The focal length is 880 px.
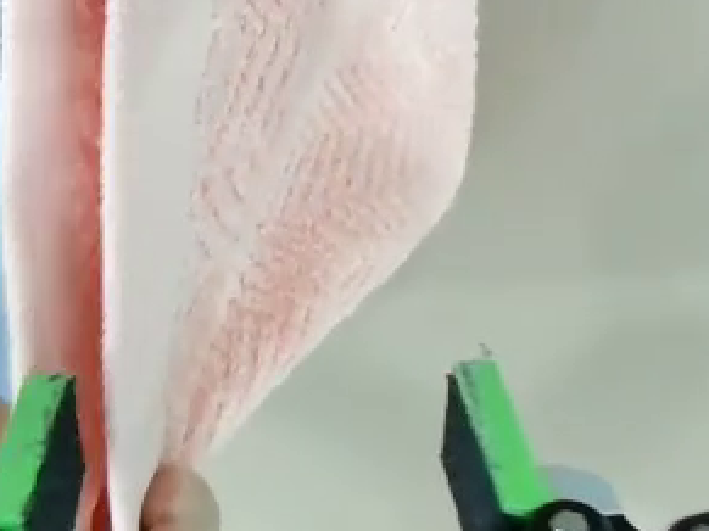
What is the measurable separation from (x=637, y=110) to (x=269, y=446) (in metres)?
0.351

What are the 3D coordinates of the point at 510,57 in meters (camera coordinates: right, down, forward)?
(0.096, -0.124, 0.521)

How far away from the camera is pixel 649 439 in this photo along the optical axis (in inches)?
22.41

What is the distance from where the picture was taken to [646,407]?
564 millimetres

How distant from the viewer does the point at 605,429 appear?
0.575 metres

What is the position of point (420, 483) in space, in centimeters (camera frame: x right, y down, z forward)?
(4.9, 15.7, 62.3)

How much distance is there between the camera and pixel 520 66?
1.710ft

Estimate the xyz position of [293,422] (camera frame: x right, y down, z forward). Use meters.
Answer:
(-0.043, 0.114, 0.634)

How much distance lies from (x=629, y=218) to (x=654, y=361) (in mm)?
97

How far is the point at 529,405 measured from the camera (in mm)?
584

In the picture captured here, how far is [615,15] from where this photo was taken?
19.58 inches

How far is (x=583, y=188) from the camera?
1.750ft

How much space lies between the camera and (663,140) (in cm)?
51.2

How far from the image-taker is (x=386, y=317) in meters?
0.591
